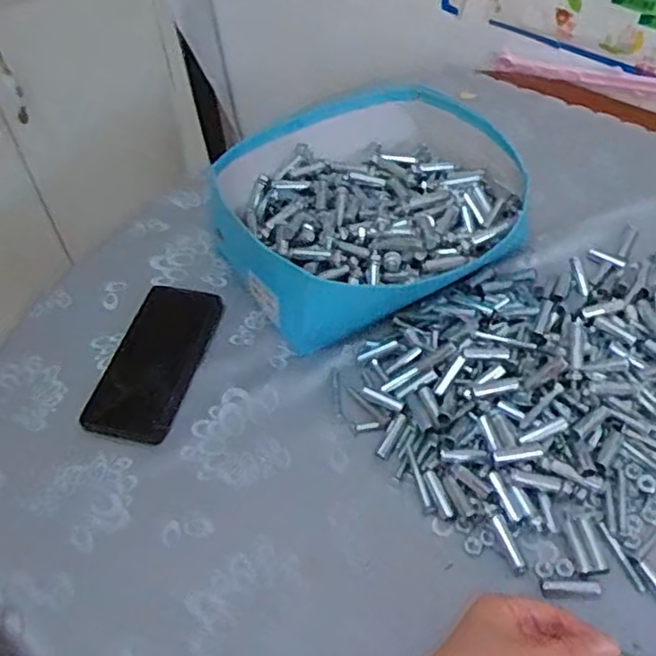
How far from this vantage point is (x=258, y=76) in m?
1.344

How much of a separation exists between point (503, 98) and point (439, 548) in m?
0.609

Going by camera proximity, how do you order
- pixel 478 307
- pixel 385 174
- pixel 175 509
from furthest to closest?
pixel 385 174
pixel 478 307
pixel 175 509

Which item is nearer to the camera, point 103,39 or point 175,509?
point 175,509

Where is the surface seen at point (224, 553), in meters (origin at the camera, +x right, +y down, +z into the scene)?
(-0.077, 0.167, 0.489)

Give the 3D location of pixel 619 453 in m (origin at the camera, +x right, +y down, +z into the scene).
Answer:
(0.229, 0.098, 0.518)

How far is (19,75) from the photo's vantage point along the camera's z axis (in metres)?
1.137

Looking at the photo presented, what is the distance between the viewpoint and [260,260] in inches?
22.94

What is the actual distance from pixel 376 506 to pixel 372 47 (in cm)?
97.5

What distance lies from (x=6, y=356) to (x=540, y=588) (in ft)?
1.633

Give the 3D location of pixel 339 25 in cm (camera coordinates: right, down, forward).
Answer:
(2.1, -57.1, 124.4)

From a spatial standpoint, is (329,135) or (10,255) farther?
(10,255)

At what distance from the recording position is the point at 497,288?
2.069 ft

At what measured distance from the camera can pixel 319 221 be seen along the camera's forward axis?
646mm

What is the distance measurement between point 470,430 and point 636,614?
16.9cm

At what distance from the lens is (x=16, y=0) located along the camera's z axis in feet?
3.530

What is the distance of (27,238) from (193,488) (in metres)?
1.044

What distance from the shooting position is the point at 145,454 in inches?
21.50

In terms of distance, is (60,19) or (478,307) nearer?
(478,307)

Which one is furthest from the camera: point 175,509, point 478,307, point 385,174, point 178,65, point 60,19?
point 178,65

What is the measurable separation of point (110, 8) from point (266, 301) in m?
0.882

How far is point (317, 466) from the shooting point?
1.764 ft

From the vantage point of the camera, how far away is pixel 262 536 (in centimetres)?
50.0
